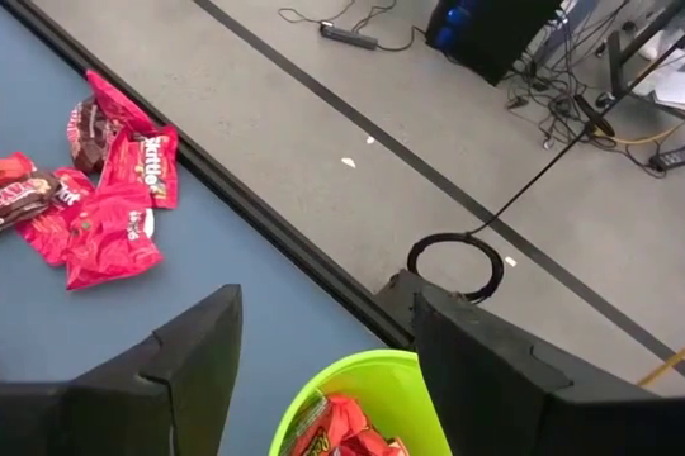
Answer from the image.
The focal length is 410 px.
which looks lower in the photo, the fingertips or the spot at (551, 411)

In the photo, the spot at (551, 411) appears lower than the fingertips.

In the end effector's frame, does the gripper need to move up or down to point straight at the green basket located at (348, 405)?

Move the gripper down.

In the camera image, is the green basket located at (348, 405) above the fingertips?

No.

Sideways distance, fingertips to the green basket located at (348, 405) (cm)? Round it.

Best guess: 3cm right.

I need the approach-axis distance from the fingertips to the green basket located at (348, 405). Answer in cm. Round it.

Something like 12cm.

